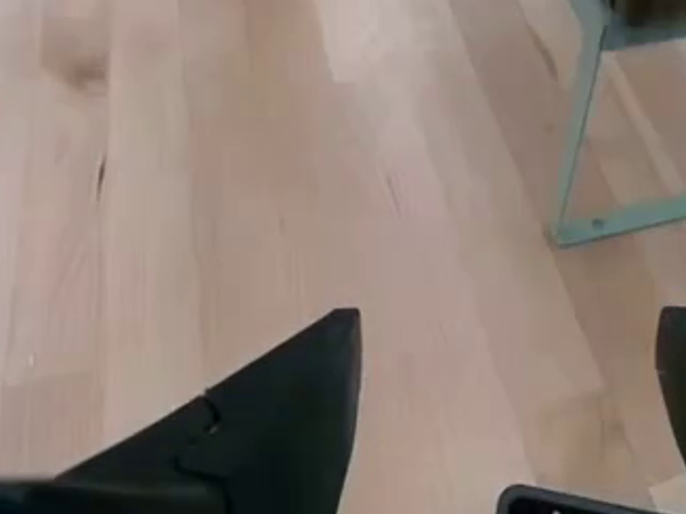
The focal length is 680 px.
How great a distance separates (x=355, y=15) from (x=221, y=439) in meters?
0.45

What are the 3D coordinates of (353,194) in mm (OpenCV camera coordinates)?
(7, -37, 399)

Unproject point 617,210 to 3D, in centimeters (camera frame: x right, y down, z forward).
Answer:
(15.7, -2.6, 37.0)

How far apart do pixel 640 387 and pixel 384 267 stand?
0.476ft

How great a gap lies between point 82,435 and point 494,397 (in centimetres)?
19.3

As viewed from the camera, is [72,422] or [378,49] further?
[378,49]

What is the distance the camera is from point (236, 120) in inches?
17.30

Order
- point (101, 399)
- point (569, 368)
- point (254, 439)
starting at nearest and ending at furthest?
point (254, 439) < point (569, 368) < point (101, 399)

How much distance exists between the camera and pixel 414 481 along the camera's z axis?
1.023 feet

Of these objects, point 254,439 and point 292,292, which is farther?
point 292,292

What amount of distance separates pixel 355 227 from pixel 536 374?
0.13 meters

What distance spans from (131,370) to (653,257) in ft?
0.91

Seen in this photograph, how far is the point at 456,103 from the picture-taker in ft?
1.40

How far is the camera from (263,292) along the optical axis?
0.37 m

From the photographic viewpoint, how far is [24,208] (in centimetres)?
42.2

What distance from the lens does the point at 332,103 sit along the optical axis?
1.438ft

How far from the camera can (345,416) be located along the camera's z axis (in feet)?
0.31

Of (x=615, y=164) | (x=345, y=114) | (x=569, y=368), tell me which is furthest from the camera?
(x=345, y=114)

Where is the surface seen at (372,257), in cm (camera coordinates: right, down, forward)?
(1.7, 0.0, 37.5)

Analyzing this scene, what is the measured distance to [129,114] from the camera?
0.45 meters

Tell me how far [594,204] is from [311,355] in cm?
32.8

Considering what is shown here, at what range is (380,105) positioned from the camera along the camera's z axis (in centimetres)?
43.3

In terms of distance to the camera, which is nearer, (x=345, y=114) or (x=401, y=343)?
(x=401, y=343)
